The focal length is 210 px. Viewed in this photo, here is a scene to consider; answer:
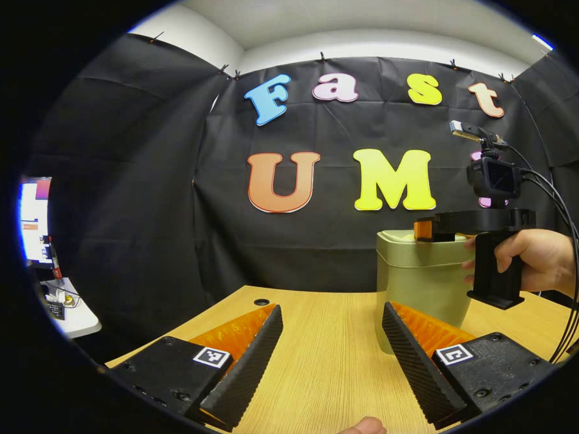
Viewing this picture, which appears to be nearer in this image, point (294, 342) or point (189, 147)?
point (294, 342)

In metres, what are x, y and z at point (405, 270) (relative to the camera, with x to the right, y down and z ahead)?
(0.166, 0.089, 0.257)

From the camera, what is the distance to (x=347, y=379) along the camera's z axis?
0.777ft

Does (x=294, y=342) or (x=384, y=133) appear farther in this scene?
(x=384, y=133)

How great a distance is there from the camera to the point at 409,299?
0.25 m

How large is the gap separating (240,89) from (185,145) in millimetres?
446

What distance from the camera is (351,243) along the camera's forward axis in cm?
72.6

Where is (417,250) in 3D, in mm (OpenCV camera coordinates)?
(178, 55, 246)

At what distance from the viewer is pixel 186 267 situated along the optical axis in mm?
801

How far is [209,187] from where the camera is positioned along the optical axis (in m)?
0.84

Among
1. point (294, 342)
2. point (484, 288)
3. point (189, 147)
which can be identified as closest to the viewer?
point (484, 288)

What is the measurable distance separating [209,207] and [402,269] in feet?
2.57

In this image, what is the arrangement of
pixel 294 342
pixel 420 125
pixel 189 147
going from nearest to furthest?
pixel 294 342 < pixel 420 125 < pixel 189 147

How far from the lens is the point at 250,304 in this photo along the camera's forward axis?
22.46 inches

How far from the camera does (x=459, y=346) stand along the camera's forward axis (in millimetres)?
48

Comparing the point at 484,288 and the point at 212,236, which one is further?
the point at 212,236

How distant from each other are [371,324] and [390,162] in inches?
26.26

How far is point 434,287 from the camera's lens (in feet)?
0.78

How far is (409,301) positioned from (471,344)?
0.25 meters

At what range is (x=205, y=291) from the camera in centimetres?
82.7

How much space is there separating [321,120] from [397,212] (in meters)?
0.55

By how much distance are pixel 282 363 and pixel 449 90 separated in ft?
4.51

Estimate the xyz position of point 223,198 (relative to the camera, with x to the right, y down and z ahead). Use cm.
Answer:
(-27.7, -8.9, 82.9)
